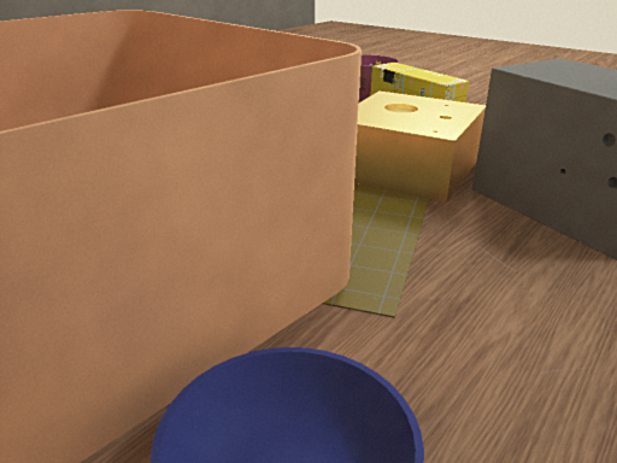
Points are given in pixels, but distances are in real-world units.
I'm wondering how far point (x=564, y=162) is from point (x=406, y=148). 11.0 centimeters.
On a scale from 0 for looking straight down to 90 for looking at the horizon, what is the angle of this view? 62 degrees.
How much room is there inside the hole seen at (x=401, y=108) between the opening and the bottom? 0.4 centimeters.
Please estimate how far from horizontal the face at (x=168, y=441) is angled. 62 degrees.
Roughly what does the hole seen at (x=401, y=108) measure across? 2.9 centimeters.
